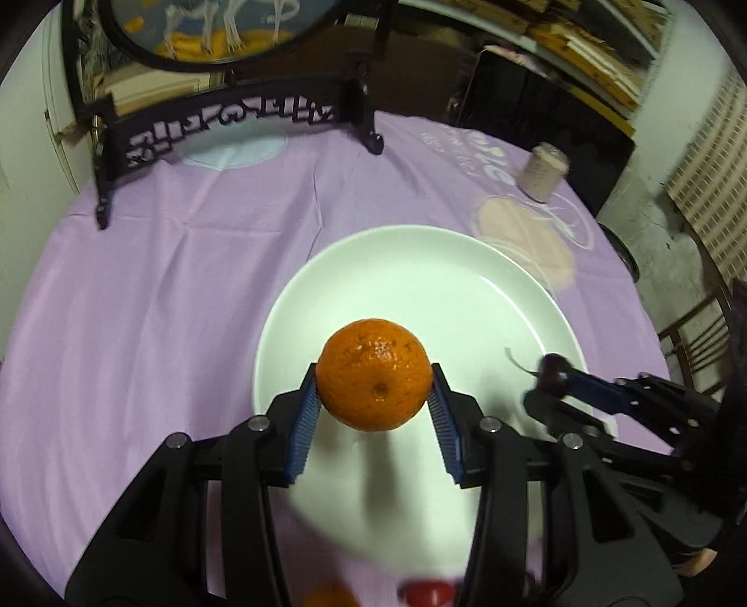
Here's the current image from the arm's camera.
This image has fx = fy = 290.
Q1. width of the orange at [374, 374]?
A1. 4.1 cm

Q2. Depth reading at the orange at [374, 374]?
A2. 9.2 cm

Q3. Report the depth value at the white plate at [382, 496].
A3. 14.2 cm

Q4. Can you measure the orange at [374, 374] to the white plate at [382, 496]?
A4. 10.8 cm

